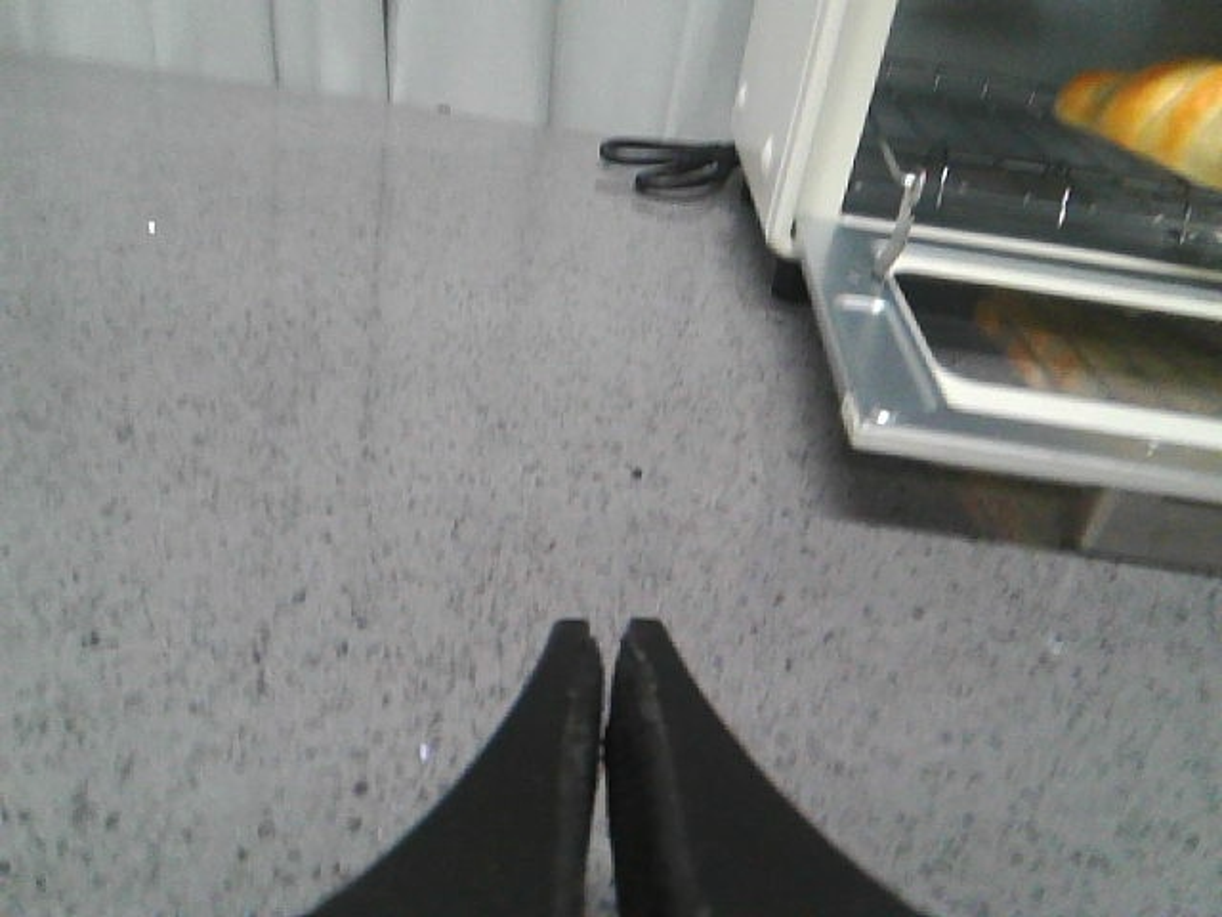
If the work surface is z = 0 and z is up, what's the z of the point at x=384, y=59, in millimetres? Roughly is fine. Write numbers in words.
twenty-five millimetres

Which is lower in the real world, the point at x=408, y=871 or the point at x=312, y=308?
the point at x=312, y=308

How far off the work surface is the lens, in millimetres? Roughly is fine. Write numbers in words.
one hundred fifty-one millimetres

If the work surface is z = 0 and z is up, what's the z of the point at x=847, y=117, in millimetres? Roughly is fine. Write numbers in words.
eighty-one millimetres

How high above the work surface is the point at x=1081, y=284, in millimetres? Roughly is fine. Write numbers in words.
thirty-seven millimetres

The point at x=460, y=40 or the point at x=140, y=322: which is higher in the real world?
the point at x=460, y=40

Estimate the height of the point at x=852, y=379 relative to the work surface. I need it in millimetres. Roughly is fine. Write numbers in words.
thirty-five millimetres

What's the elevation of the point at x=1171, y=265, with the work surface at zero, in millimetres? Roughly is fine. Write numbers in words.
forty millimetres

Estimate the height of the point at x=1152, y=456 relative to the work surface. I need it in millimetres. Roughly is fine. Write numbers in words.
thirty-four millimetres

